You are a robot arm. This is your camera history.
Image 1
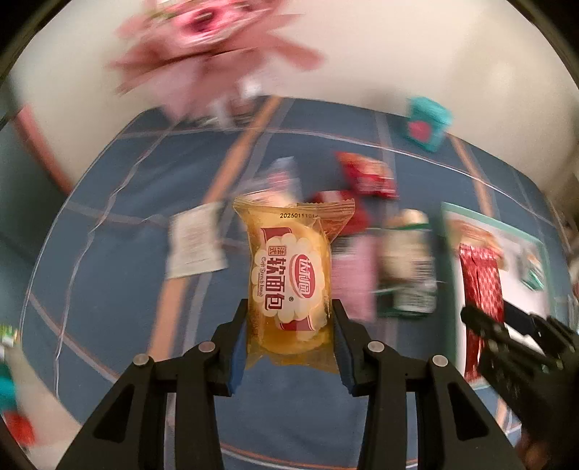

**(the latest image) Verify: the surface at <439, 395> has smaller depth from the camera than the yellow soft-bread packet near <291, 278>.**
Yep.

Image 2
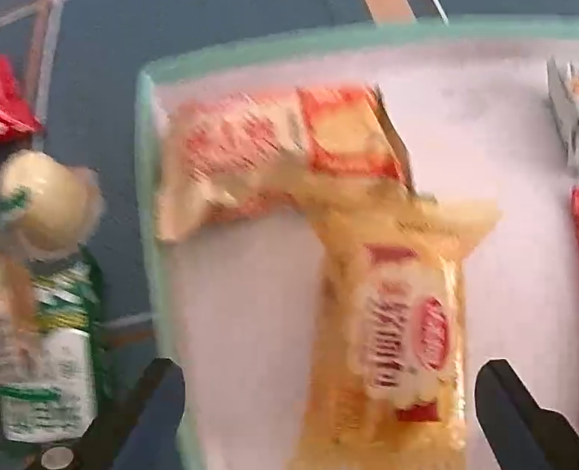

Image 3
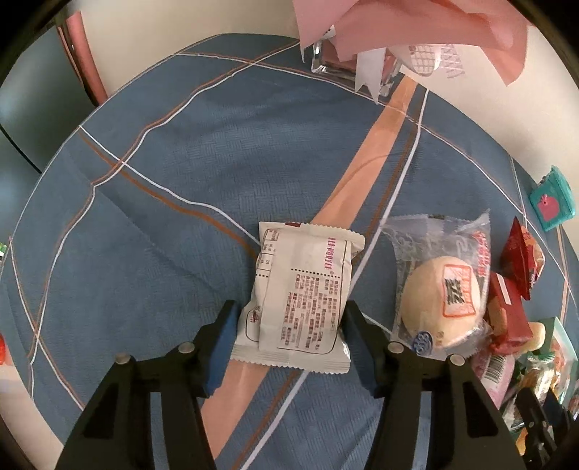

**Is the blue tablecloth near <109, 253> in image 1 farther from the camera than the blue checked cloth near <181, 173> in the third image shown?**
Yep.

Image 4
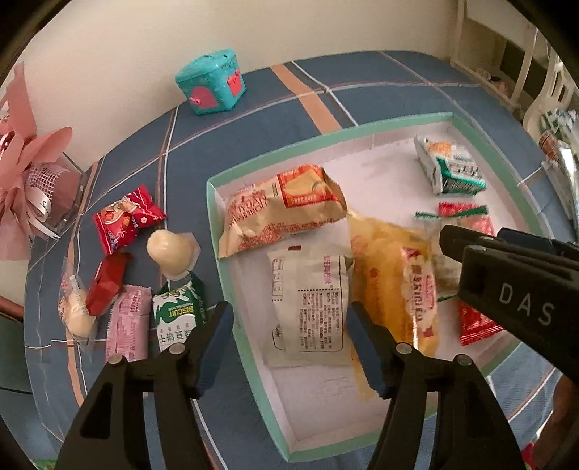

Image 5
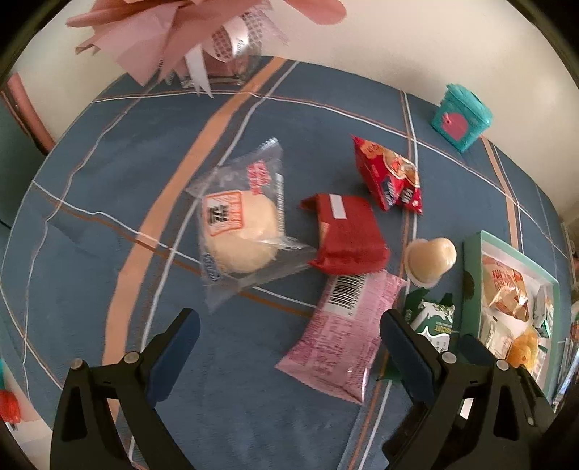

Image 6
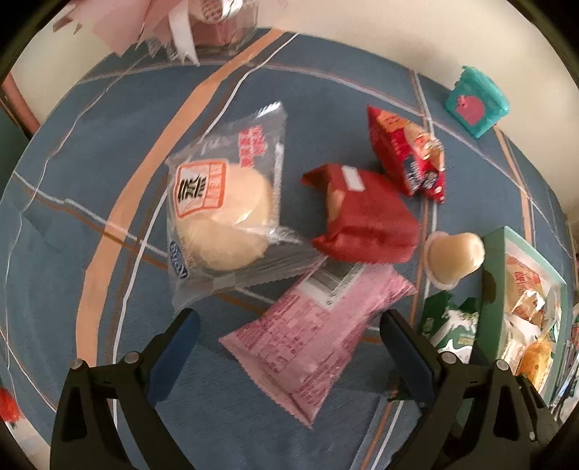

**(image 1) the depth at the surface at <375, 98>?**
Roughly 14.7 inches.

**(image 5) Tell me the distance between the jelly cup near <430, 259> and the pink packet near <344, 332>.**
Roughly 3.7 inches.

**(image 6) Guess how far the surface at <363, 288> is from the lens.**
Roughly 3.9 inches.

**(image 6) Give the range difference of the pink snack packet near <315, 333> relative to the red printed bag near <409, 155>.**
Roughly -0.9 inches.

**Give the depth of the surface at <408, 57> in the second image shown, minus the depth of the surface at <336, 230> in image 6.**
4.8 inches.

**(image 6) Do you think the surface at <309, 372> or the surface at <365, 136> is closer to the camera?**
The surface at <309, 372>.

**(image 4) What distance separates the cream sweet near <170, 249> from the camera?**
Roughly 6.5 inches.

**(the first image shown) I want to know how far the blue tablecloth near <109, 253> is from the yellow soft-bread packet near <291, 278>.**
Roughly 11.2 inches.

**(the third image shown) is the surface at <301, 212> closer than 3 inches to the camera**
Nope.

